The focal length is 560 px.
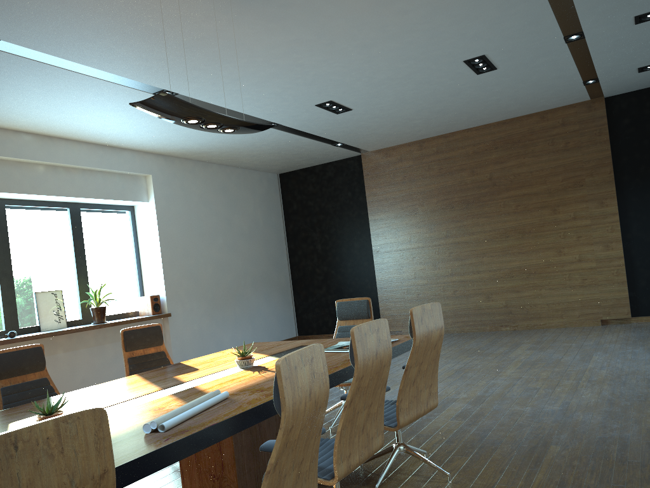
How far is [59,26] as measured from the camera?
4719 mm

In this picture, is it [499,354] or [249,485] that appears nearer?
[249,485]

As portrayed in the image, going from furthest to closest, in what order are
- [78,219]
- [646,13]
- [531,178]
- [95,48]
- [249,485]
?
[531,178] → [78,219] → [646,13] → [95,48] → [249,485]

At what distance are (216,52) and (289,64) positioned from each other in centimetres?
89

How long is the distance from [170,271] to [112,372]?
1.91m

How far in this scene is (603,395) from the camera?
16.7 ft

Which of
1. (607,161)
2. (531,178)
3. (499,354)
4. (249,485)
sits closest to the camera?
(249,485)

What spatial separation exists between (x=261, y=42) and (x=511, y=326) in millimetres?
6805

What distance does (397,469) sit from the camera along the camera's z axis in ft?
12.7

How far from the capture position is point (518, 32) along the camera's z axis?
19.8ft

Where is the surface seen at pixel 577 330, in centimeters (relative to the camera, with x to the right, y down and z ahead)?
(408, 98, 908)

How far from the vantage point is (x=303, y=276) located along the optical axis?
1230 centimetres

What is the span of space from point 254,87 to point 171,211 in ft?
11.6

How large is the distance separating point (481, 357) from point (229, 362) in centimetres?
447

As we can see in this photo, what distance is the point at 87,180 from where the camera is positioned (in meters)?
8.34

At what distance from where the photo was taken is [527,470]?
11.7 feet

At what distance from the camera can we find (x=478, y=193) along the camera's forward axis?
10206 millimetres

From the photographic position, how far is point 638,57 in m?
7.35

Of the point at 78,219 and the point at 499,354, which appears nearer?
the point at 499,354

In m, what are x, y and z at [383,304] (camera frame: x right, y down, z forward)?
(1.16, 0.69, 11.27)

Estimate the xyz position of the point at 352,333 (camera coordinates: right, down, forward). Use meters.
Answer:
(0.13, 0.30, 2.66)

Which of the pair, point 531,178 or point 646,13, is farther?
point 531,178

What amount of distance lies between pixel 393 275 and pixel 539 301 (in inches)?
108
